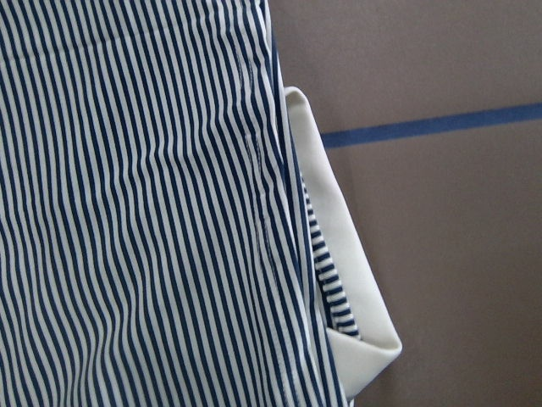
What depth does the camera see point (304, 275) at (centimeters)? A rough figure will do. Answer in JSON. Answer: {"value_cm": 21}
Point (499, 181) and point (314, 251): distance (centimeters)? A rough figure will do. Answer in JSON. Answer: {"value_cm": 12}
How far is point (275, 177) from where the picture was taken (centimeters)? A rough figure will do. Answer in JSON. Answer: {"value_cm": 22}
